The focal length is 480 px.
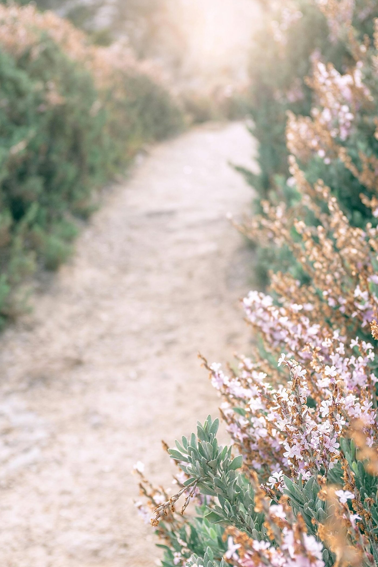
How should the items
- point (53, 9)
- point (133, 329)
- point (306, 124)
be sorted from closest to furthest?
point (306, 124), point (133, 329), point (53, 9)

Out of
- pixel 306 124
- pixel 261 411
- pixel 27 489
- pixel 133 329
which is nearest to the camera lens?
pixel 261 411

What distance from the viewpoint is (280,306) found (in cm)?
308

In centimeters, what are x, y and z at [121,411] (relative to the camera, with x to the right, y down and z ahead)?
(-56, 105, 397)

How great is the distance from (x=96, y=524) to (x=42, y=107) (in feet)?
16.4

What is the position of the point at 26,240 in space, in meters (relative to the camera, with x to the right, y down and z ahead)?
(-1.95, -0.52, 5.74)

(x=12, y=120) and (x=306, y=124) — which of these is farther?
(x=12, y=120)

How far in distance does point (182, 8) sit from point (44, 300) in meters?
33.8

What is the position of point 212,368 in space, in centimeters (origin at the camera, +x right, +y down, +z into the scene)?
(8, 30, 170)

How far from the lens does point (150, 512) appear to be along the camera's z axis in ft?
8.00

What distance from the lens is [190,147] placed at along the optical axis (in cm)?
1361

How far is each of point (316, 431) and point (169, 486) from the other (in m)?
2.01

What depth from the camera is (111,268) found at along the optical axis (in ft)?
21.3

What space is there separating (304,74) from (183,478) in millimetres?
4950

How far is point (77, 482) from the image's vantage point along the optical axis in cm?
327

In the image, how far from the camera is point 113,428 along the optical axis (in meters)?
3.77

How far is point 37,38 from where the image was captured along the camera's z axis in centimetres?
651

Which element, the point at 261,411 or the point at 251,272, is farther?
the point at 251,272

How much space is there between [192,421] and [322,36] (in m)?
4.43

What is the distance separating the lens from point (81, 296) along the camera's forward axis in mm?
5734

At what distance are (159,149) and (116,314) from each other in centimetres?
864

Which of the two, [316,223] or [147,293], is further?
[147,293]

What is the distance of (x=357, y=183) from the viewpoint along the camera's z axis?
3.36 meters
